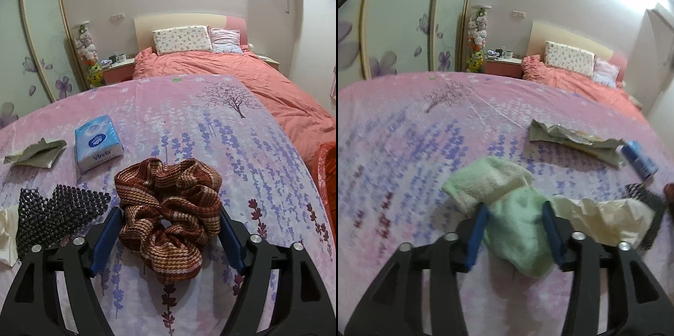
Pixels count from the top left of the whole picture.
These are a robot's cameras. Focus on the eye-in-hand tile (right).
### From where this photo was taken, how far away is the pale green towel at 506,186? Use cm. Reply in plain English.
Along the camera's viewing axis, the pale green towel at 506,186 is 13 centimeters out.

### Judging by depth only, is the crumpled white tissue at 598,215 nearer to the viewer than the torn grey wrapper at 570,137? True or false?
true

### Which is nearest the camera out of pixel 622,53 and pixel 567,178? Reply in plain English.
Of pixel 622,53 and pixel 567,178, the camera is closer to pixel 567,178.

### Camera distance of pixel 568,262? Use cm. Reply in plain English.
Relative to the camera, pixel 568,262 sits at a depth of 6 centimeters.

### I need the actual distance from the crumpled white tissue at 598,215 to the pale green towel at 506,186, not the on-screen one. Use cm. Reply in plain English.
A straight line from the crumpled white tissue at 598,215 to the pale green towel at 506,186 would be 8 centimeters long.

### how much further is pixel 607,51 than pixel 546,294 from the cam
Use cm. Reply in plain English.
The depth of pixel 607,51 exceeds that of pixel 546,294 by 127 centimeters.

### Give me the depth of pixel 439,242. Use cm. Reply in plain English.
Along the camera's viewing axis, pixel 439,242 is 7 centimeters out.

